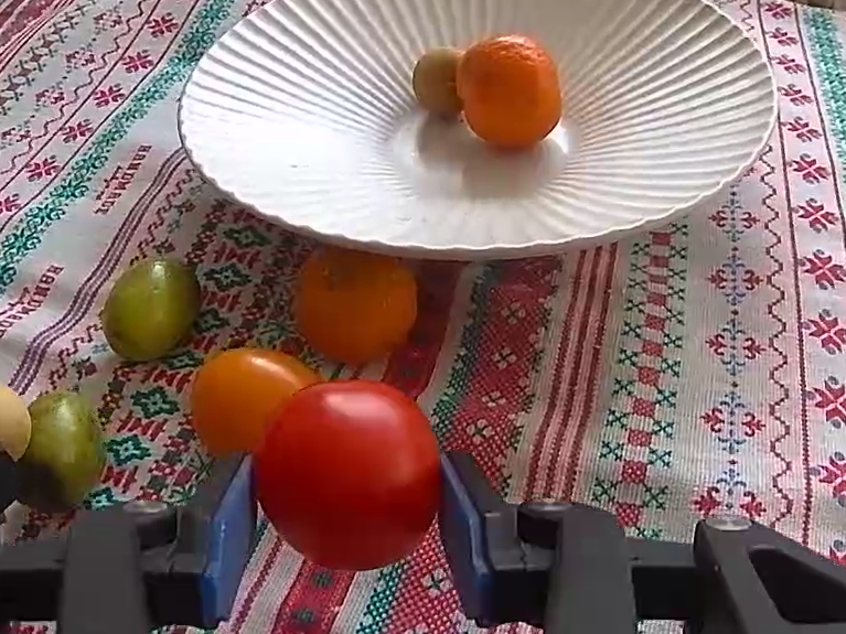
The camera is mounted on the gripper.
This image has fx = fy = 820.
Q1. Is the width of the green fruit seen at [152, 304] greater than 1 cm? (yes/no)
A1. Yes.

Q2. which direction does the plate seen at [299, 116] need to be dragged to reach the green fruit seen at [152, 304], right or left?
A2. left

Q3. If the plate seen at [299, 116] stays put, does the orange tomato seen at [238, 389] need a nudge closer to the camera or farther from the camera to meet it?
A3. farther

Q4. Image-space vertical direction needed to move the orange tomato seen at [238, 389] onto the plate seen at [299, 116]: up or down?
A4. up

